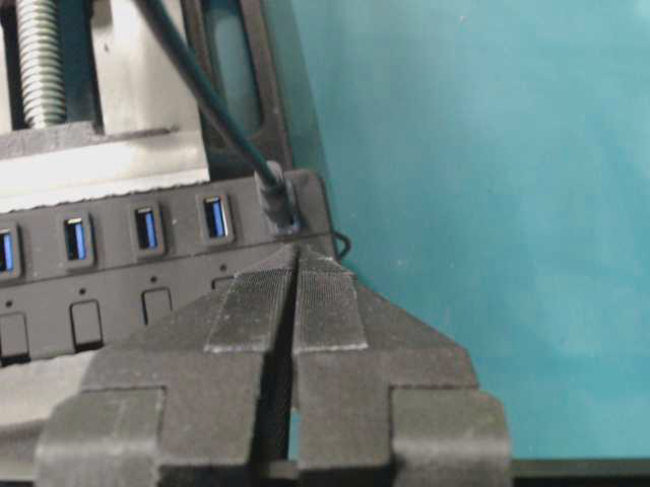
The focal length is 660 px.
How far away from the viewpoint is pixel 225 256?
0.198 m

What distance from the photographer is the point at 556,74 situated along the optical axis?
0.926 feet

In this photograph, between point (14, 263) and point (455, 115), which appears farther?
point (455, 115)

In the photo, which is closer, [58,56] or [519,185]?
[58,56]

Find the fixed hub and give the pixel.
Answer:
(113, 266)

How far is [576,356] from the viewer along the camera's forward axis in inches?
10.03

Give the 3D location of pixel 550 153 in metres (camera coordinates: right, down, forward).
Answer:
(0.095, -0.040, 0.274)

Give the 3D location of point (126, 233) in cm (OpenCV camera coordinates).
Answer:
(-5.8, -0.5, 19.6)

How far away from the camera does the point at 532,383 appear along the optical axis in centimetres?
25.1

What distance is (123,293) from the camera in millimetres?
192

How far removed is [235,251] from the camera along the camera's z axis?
0.651 feet

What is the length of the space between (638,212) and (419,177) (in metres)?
0.091

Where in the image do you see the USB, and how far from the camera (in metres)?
[276, 199], 0.174 metres

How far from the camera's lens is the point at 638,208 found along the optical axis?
10.65 inches

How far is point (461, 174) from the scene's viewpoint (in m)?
0.269

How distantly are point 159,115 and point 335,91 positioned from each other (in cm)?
7.7

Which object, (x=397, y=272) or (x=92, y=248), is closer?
(x=92, y=248)

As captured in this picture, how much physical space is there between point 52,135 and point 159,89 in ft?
0.144

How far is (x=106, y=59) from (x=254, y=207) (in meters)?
0.087
